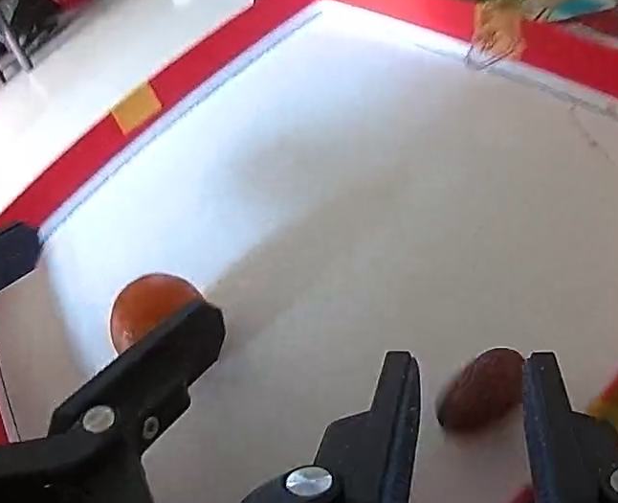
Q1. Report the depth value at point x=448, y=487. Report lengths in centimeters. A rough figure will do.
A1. Approximately 14cm.

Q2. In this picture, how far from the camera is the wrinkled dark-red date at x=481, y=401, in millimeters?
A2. Approximately 139mm.

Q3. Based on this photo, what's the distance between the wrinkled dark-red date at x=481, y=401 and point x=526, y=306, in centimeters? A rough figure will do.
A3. Approximately 4cm.

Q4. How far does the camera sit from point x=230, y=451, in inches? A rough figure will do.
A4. Approximately 7in.

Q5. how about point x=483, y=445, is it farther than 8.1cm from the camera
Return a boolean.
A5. True

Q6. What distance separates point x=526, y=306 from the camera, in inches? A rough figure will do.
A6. Approximately 6in.

